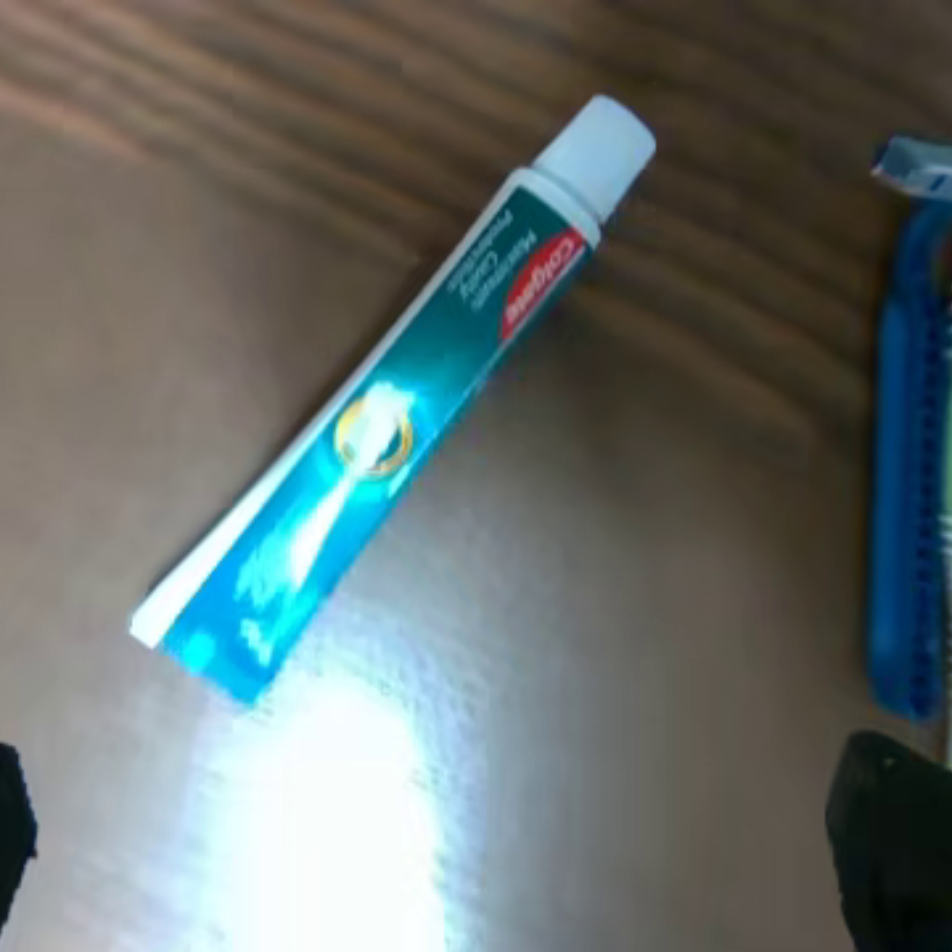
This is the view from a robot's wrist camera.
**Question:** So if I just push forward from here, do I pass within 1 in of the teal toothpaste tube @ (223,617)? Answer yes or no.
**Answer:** No.

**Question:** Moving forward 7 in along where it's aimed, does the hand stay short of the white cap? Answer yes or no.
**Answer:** No.

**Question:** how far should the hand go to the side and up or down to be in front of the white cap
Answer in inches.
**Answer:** Right 1.4 in / up 2.2 in.

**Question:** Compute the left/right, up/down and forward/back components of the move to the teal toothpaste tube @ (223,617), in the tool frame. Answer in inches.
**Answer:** Left 1.5 in / down 1.4 in / forward 3.2 in.

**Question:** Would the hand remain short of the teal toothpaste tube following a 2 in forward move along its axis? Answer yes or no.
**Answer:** Yes.

